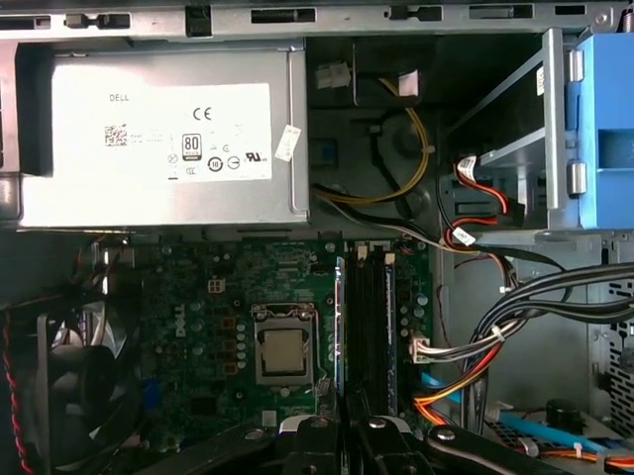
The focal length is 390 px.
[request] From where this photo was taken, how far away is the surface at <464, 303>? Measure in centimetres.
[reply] roughly 33 centimetres
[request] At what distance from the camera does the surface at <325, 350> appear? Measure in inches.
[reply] roughly 12 inches
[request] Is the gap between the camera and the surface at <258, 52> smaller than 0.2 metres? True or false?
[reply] true
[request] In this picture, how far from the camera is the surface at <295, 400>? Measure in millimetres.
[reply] roughly 315 millimetres
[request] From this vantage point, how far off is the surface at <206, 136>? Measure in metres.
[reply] roughly 0.17 metres
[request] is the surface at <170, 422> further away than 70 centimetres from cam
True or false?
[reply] false
